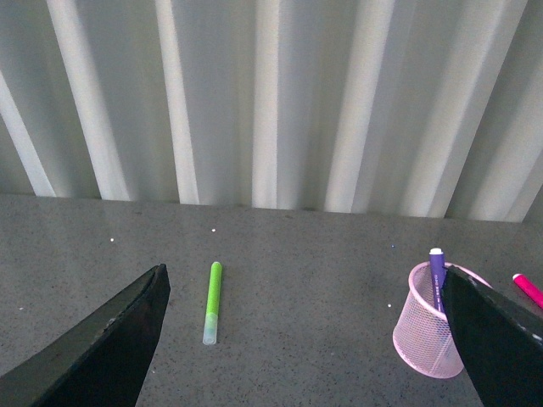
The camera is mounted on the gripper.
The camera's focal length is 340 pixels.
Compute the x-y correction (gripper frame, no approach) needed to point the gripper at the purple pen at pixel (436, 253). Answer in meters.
Right: 0.176 m, down: 0.163 m
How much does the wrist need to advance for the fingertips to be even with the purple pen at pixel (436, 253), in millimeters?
About 223 mm
